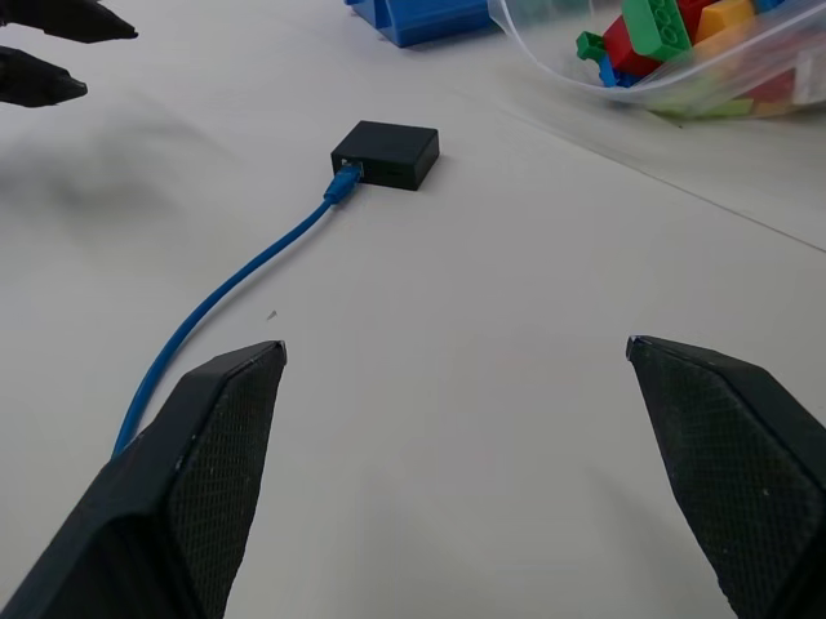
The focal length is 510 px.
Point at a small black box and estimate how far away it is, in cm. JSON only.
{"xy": [396, 155], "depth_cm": 29.0}
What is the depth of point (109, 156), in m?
0.35
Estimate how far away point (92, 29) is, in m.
0.30
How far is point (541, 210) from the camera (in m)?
0.28
